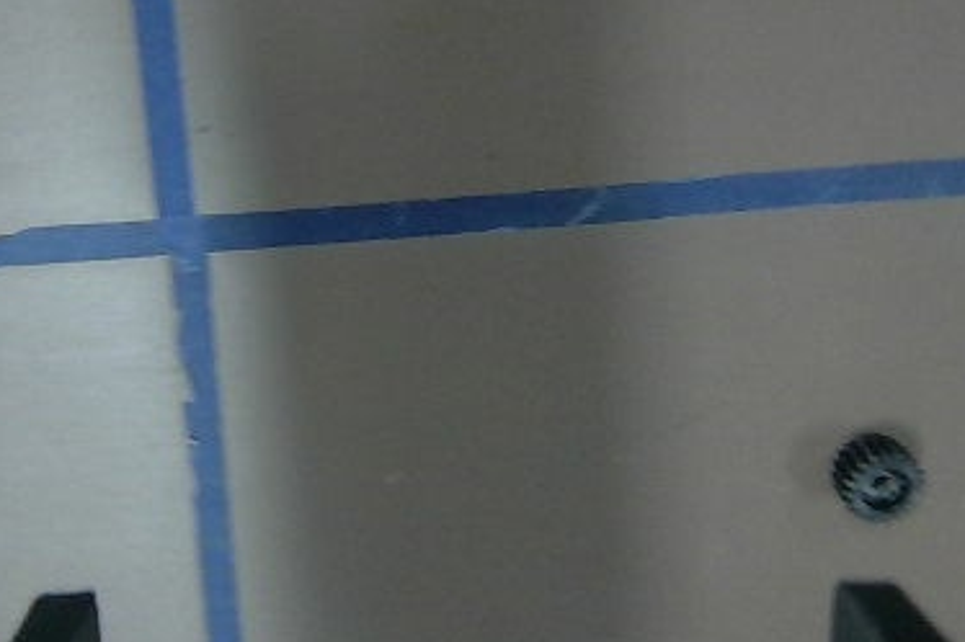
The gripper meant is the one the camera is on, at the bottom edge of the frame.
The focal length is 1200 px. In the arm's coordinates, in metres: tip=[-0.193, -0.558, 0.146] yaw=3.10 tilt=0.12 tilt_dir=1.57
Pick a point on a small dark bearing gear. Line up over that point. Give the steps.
Small dark bearing gear: at (878, 475)
Going straight down, the gripper lands at: (413, 264)
Offset right in the picture ≈ 0.125 m
Offset up in the picture ≈ -0.064 m
Picture right, in the arm's axes = (cos(yaw), sin(yaw)) = (cos(3.10), sin(3.10)) = (-0.999, 0.042)
Picture up, in the arm's axes = (-sin(yaw), cos(yaw)) = (-0.042, -0.999)
Move = offset right * picture right + offset up * picture up = 0.125 * (-0.999, 0.042) + (-0.064) * (-0.042, -0.999) = (-0.122, 0.069) m
Goal = tip + move = (-0.193, -0.558) + (-0.122, 0.069) = (-0.315, -0.489) m
Length of the move = sqrt((-0.122)^2 + 0.069^2) = 0.140 m
Lined up already (within 0.02 m)? 0.140 >= 0.02, so no
